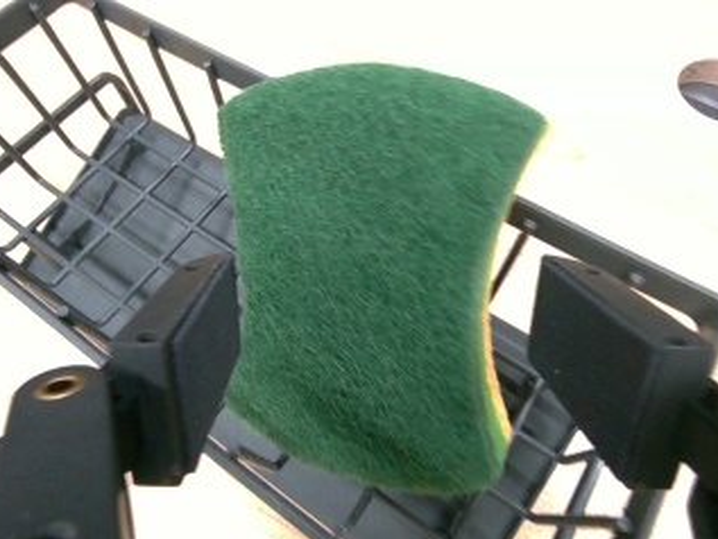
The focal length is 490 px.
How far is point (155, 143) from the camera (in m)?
0.22
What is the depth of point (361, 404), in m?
0.12
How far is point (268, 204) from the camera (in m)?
0.12
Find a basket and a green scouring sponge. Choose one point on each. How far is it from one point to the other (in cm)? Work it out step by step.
Basket: at (118, 223), depth ≈ 19.3 cm
Green scouring sponge: at (377, 152), depth ≈ 10.6 cm
Difference in the image plane ≈ 9.6 cm
Depth difference = 19.3 − 10.6 = 8.7 cm
Distance = √(difference in the image plane² + depth difference²) = √(9.6² + 8.7²) = 13.0 cm
